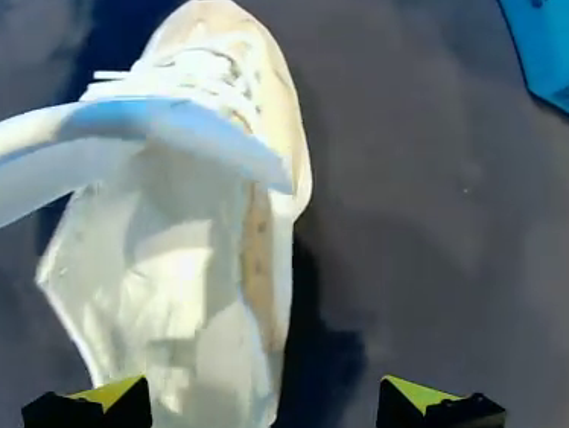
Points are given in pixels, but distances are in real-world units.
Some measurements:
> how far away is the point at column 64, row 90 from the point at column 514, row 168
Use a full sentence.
The point at column 64, row 90 lies at a distance from the point at column 514, row 168 of about 15.2 inches.
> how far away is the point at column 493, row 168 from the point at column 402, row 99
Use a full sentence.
The point at column 493, row 168 lies at a distance from the point at column 402, row 99 of about 3.7 inches.
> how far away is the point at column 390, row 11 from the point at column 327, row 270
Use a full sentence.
The point at column 390, row 11 lies at a distance from the point at column 327, row 270 of about 9.1 inches.
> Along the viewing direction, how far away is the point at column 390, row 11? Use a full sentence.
The scene depth at the point at column 390, row 11 is 9.2 inches.
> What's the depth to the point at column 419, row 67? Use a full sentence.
The camera is separated from the point at column 419, row 67 by 9.0 inches.
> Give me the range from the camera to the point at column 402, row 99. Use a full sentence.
In this image, the depth of the point at column 402, row 99 is roughly 8.8 inches.
